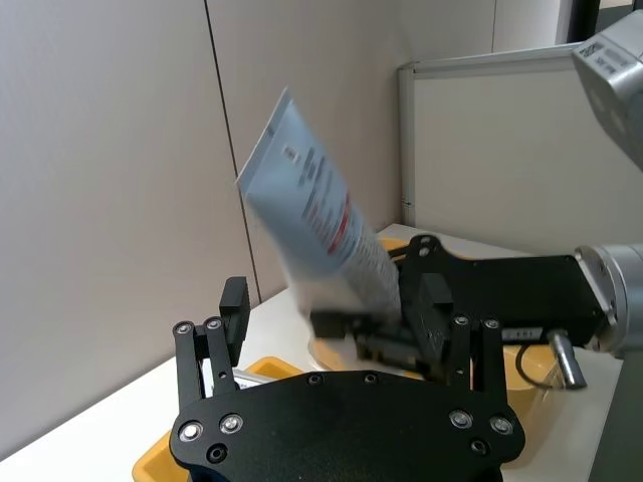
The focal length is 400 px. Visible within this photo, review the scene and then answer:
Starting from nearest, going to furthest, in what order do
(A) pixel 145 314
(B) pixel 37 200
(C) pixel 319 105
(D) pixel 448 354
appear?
(D) pixel 448 354, (B) pixel 37 200, (A) pixel 145 314, (C) pixel 319 105

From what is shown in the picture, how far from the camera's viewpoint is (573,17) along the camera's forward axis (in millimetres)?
1402

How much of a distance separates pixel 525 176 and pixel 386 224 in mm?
335

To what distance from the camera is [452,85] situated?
773mm

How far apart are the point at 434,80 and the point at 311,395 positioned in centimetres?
80.8

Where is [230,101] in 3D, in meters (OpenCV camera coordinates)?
(-0.127, -0.199, 0.558)

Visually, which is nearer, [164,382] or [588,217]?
[164,382]

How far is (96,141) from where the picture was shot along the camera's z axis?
446mm

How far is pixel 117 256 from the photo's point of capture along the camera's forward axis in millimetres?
501

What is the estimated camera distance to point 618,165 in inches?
25.56

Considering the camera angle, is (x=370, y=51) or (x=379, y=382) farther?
(x=370, y=51)

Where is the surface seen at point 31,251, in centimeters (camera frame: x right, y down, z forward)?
(-31.4, 1.0, 42.6)

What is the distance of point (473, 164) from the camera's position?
811 millimetres

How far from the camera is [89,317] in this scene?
1.617 ft

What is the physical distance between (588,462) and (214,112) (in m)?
0.59

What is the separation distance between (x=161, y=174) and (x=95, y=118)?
10.0 cm

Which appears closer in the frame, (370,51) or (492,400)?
(492,400)

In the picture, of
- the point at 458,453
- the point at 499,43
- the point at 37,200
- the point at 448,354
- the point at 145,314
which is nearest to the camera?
the point at 458,453

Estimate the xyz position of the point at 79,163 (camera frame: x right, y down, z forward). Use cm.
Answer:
(-27.0, -8.9, 44.0)

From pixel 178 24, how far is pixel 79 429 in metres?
0.51

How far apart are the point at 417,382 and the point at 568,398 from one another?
0.47 meters

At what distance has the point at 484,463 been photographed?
93 millimetres

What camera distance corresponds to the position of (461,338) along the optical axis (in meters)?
0.14
